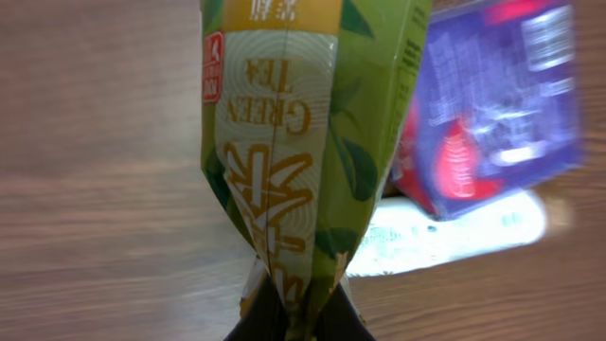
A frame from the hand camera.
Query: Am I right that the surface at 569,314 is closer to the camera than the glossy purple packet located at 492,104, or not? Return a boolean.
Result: False
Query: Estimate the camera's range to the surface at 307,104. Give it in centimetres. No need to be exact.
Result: 6 cm.
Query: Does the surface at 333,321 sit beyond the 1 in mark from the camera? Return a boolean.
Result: True
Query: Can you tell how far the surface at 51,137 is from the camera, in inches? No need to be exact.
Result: 8 in.
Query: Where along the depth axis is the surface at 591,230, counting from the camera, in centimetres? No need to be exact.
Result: 31 cm.
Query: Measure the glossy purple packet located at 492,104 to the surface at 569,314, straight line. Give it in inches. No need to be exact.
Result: 11 in.
